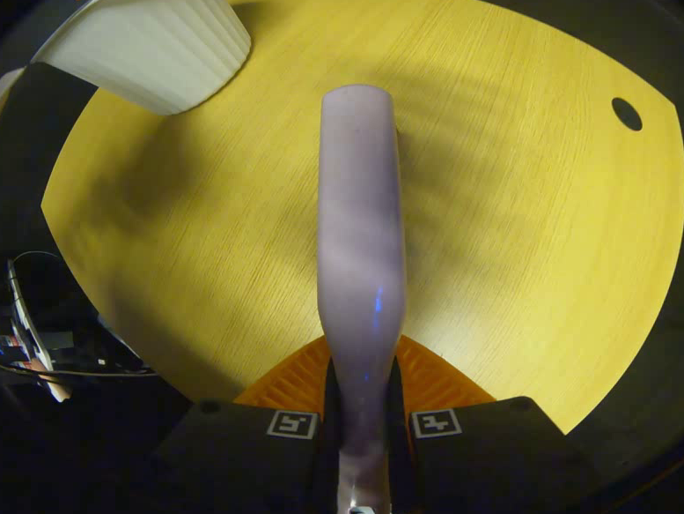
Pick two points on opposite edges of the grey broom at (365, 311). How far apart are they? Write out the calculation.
Physical size ~ 3.0 cm
Opposite edges: (318, 311), (404, 311)
Size in the image = 404 - 318 = 86 px
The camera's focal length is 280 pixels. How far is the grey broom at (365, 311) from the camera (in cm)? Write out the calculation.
Depth = focal length * physical size / size in the image = 280 * 3.0 / 86 = 9.8 cm
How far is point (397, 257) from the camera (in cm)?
9.3
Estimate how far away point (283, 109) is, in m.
0.192
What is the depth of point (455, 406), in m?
0.071
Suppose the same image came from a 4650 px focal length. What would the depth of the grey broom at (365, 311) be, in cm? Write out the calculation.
Depth = focal length * physical size / size in the image = 4650 * 3.0 / 86 = 162.2 cm
